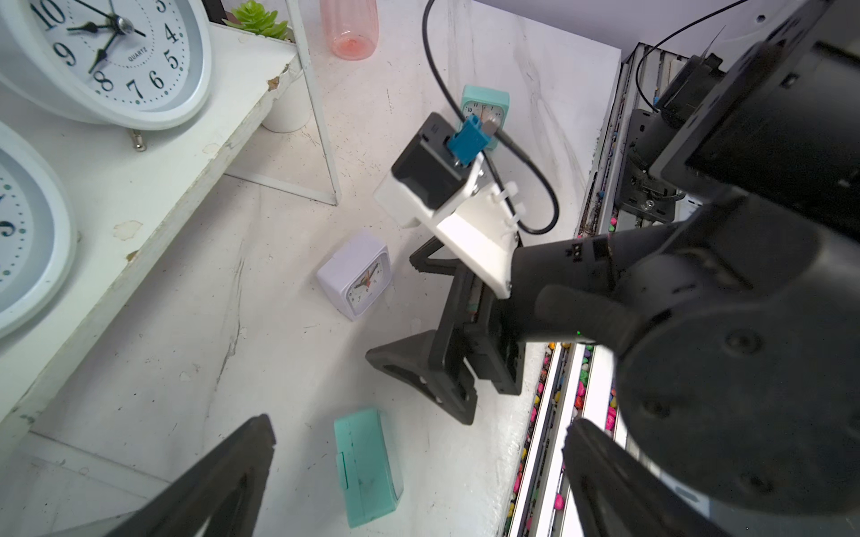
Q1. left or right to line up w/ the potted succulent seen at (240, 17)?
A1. Left

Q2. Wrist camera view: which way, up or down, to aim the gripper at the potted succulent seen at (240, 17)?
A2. Up

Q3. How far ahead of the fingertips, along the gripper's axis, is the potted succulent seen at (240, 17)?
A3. 0.337 meters

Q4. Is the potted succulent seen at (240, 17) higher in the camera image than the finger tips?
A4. Yes

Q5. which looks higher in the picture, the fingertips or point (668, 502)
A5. The fingertips

